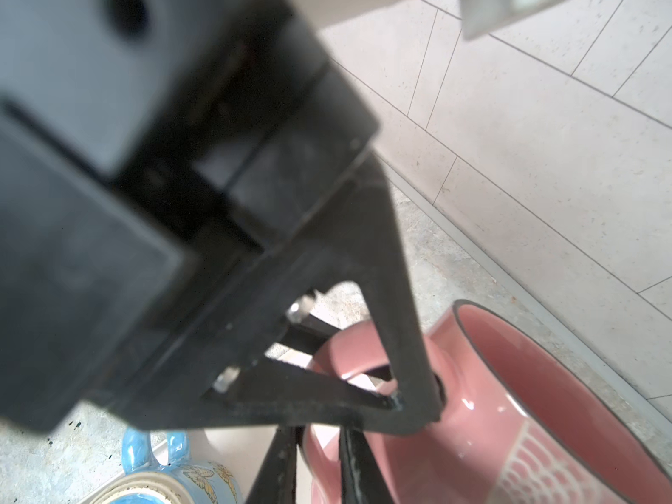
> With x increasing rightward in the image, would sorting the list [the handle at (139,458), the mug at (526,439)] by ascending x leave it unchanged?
yes
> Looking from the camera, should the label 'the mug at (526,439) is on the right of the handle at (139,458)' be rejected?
no
